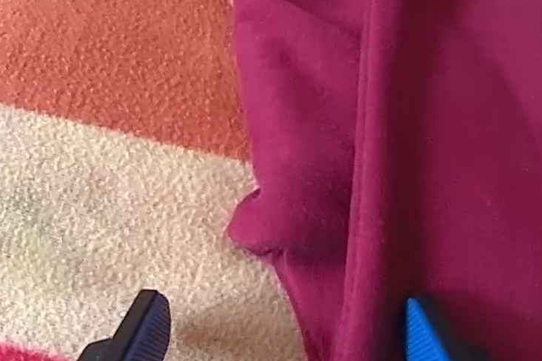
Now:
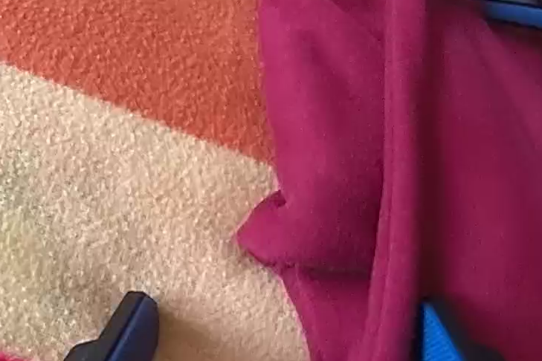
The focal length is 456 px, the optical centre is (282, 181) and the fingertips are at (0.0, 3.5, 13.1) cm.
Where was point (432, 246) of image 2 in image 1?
[408, 222]
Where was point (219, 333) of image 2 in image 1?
[222, 317]
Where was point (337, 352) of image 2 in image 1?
[323, 330]
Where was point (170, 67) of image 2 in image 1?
[156, 89]
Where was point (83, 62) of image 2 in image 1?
[79, 97]
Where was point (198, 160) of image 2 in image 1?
[188, 167]
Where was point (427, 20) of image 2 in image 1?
[403, 5]
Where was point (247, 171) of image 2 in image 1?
[234, 172]
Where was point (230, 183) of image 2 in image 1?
[219, 184]
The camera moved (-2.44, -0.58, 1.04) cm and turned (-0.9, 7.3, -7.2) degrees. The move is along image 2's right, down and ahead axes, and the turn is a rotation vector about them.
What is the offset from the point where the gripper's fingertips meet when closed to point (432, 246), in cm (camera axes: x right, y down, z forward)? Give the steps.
Match in image 1: (408, 222)
Lens distortion: small
Corrected for the turn = (408, 222) rotated by (0.9, -7.3, 7.2) degrees = (342, 225)
Shift in x = 342 - 432 = -90 px
Pixels from centre = 342 - 282 = 60 px
Depth = (focal length * move right - pixels from centre * move ahead) / shift = (456 * (-2.44) - 60 * 1.04) / (-90) = (-1112.64 - 62.4) / (-90) = -1175.04 / (-90) = 13.1 cm
Right of the camera ~ 4.5 cm
Down from the camera ~ 1.9 cm
From the fingertips = (right, down, depth) - fingertips = (4.5, 1.9, 13.1) - (0.0, 3.5, 13.1) = (4.5, -1.6, 0.0) cm
Between the fingers? maybe
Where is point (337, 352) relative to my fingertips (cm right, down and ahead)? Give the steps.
Match in image 1: (323, 330)
Lens distortion: small
Corrected for the turn = (323, 330) rotated by (0.9, -7.3, 7.2) degrees = (246, 322)
Shift in x = 246 - 337 = -91 px
Pixels from centre = 246 - 282 = -36 px
Depth = (focal length * move right - pixels from centre * move ahead) / shift = (456 * (-2.44) - (-36) * 1.04) / (-91) = (-1112.64 - (-37.44)) / (-91) = -1075.2 / (-91) = 11.8 cm
Right of the camera ~ 1.5 cm
Down from the camera ~ 4.7 cm
From the fingertips = (right, down, depth) - fingertips = (1.5, 4.7, 11.8) - (0.0, 3.5, 13.1) = (1.5, 1.2, -1.3) cm
Between the fingers? yes
